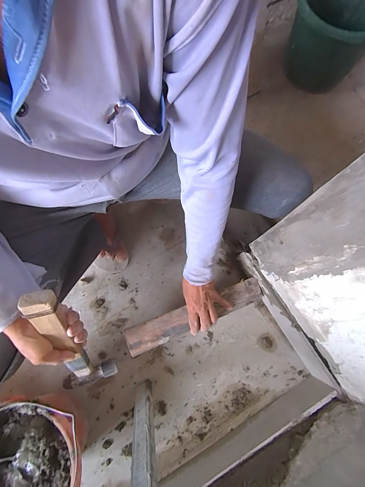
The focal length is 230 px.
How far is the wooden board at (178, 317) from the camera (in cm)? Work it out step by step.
Edges: (126, 345), (259, 285)
True span across the line of sight ~ 34.4 cm
Span in the image = sqrt((259 - 126)**2 + (345 - 285)**2) = 146 px
Distance from the camera = focal length * true span / span in the image = 230 * 34.4 / 146 = 54.2 cm
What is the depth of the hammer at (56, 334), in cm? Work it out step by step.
Edges: (39, 290), (93, 383)
True span across the line of sight ~ 18.7 cm
Span in the image = sqrt((93 - 39)**2 + (383 - 290)**2) = 108 px
Distance from the camera = focal length * true span / span in the image = 230 * 18.7 / 108 = 39.8 cm
